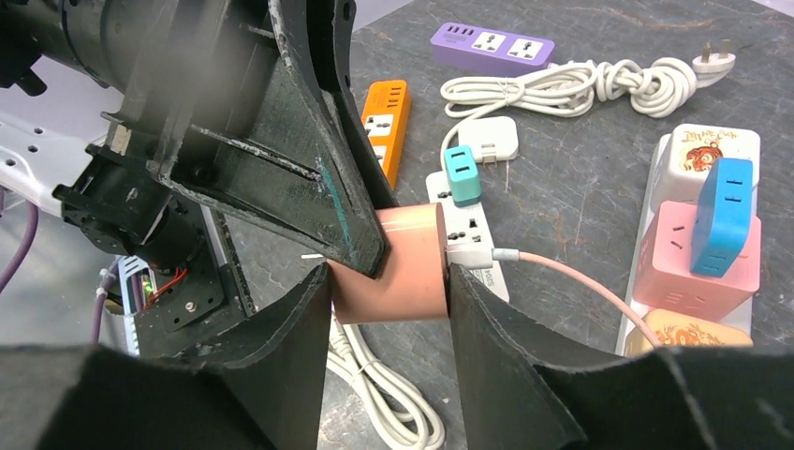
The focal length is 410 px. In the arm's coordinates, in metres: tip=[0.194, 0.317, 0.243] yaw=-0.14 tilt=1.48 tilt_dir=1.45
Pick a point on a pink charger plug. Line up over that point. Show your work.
Pink charger plug: pixel (698, 295)
Going straight down, the gripper lands at: (391, 272)
Gap right in the picture ≈ 0.179 m
Gap up in the picture ≈ 0.044 m, ignoring height (the point only appears below the landing spot because of the viewpoint)
Picture right, in the arm's axes = (cos(yaw), sin(yaw)) = (cos(-0.14), sin(-0.14)) = (0.990, -0.140)
Picture up, in the arm's axes = (-sin(yaw), cos(yaw)) = (0.140, 0.990)
Move = gap right × picture right + gap up × picture up = 0.179 × (0.990, -0.140) + 0.044 × (0.140, 0.990) = (0.183, 0.018) m
New position = tip + move = (0.194, 0.317) + (0.183, 0.018) = (0.377, 0.335) m
Distance to move = √(0.183² + 0.018²) = 0.184 m
Lined up to begin with (within 0.02 m)? 0.184 ≥ 0.02, so no
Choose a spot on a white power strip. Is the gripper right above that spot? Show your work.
White power strip: pixel (467, 229)
Going straight down, the gripper lands at: (391, 272)
Gap right in the picture ≈ 0.029 m
Gap up in the picture ≈ 0.142 m
Picture right, in the arm's axes = (cos(yaw), sin(yaw)) = (cos(-0.14), sin(-0.14)) = (0.990, -0.140)
Picture up, in the arm's axes = (-sin(yaw), cos(yaw)) = (0.140, 0.990)
Move = gap right × picture right + gap up × picture up = 0.029 × (0.990, -0.140) + 0.142 × (0.140, 0.990) = (0.049, 0.137) m
New position = tip + move = (0.194, 0.317) + (0.049, 0.137) = (0.243, 0.454) m
Distance to move = √(0.049² + 0.137²) = 0.145 m
Lined up (within 0.02 m)? 0.145 ≥ 0.02, so no
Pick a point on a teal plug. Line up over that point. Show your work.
Teal plug: pixel (459, 158)
Going straight down, the gripper lands at: (391, 272)
Gap right in the picture ≈ 0.029 m
Gap up in the picture ≈ 0.189 m
Picture right, in the arm's axes = (cos(yaw), sin(yaw)) = (cos(-0.14), sin(-0.14)) = (0.990, -0.140)
Picture up, in the arm's axes = (-sin(yaw), cos(yaw)) = (0.140, 0.990)
Move = gap right × picture right + gap up × picture up = 0.029 × (0.990, -0.140) + 0.189 × (0.140, 0.990) = (0.055, 0.183) m
New position = tip + move = (0.194, 0.317) + (0.055, 0.183) = (0.249, 0.500) m
Distance to move = √(0.055² + 0.183²) = 0.191 m
Lined up to begin with (within 0.02 m)? 0.191 ≥ 0.02, so no
